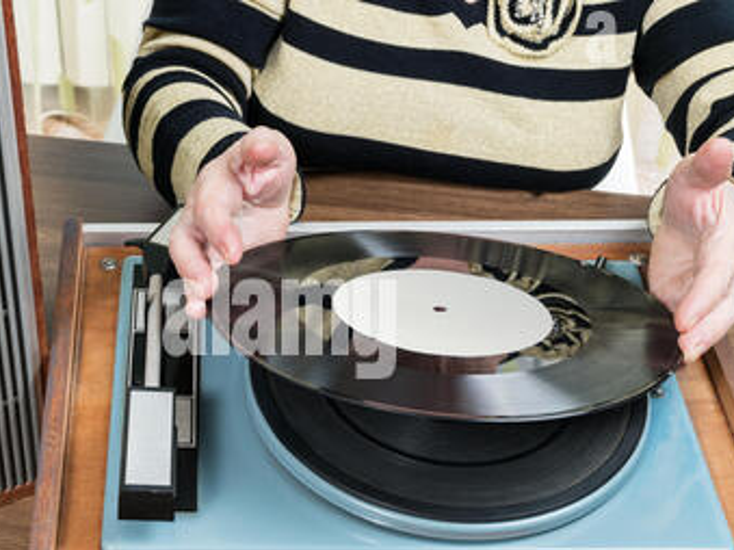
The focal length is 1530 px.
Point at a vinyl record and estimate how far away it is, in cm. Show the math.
Pixel: (444, 323)
Endpoints: (215, 297), (678, 354)
Size in the image = √((678 - 215)² + (354 - 297)²) = 466 px
Actual size ≈ 24.7 cm
Depth = focal length × actual size / size in the image = 1530 × 24.7 / 466 = 81.1 cm
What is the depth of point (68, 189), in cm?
115.6
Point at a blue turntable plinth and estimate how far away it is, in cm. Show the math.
Pixel: (358, 533)
Endpoints: (107, 481), (722, 516)
Size in the image = √((722 - 107)² + (516 - 481)²) = 616 px
Actual size ≈ 31.6 cm
Depth = focal length × actual size / size in the image = 1530 × 31.6 / 616 = 78.5 cm
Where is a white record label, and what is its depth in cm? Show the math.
Pixel: (442, 312)
Endpoints: (334, 302), (553, 325)
Size in the image = √((553 - 334)² + (325 - 302)²) = 220 px
Actual size ≈ 11.8 cm
Depth = focal length × actual size / size in the image = 1530 × 11.8 / 220 = 82.1 cm
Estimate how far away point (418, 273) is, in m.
0.859
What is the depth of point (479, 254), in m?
0.900
